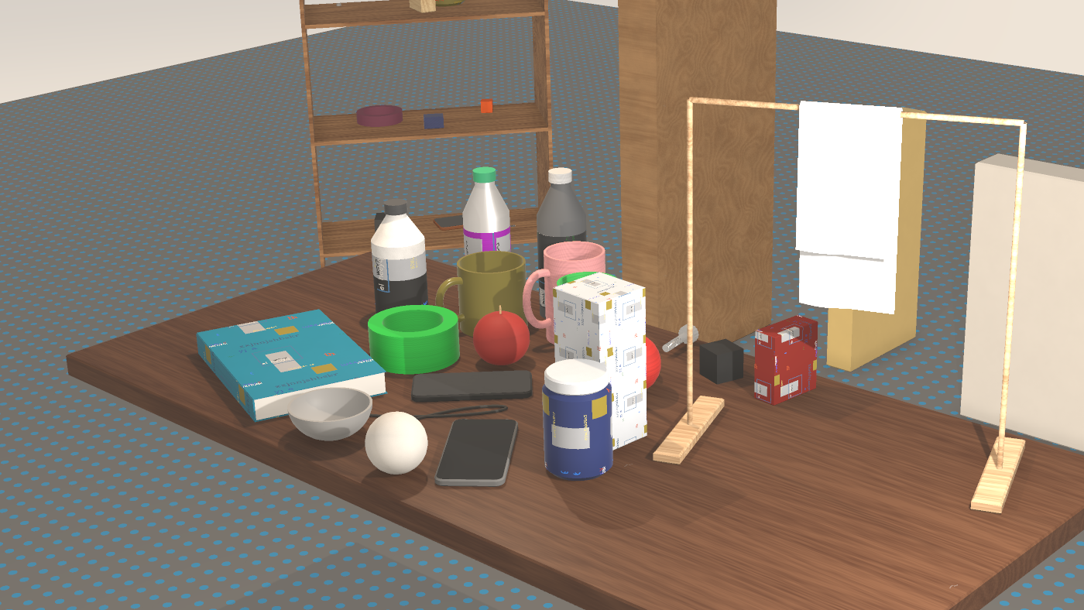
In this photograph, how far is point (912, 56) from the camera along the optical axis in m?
6.700

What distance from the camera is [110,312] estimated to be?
14.164 ft

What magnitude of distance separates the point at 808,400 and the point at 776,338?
0.302 ft

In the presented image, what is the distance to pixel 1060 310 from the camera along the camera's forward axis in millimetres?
3352

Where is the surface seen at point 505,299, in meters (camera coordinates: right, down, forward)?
(-0.047, -0.006, 2.179)

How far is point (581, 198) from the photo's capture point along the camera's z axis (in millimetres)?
5091

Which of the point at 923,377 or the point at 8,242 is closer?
the point at 923,377

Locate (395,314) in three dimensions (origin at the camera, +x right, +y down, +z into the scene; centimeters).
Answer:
(-18.4, 1.2, 215.8)

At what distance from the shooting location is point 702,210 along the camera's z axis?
379.7 cm

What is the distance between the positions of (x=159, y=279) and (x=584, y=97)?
85.28 inches

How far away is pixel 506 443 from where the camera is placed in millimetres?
1884

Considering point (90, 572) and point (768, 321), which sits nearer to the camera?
point (90, 572)

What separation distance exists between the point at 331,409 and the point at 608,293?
1.200ft

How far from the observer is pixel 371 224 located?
4055 mm

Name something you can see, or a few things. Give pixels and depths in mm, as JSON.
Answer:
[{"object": "mug", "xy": [487, 286], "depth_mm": 2169}, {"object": "ball", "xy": [396, 443], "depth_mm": 1801}]

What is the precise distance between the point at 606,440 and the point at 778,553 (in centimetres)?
24.0

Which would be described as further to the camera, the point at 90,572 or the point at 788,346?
the point at 90,572

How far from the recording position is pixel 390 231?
7.202 ft
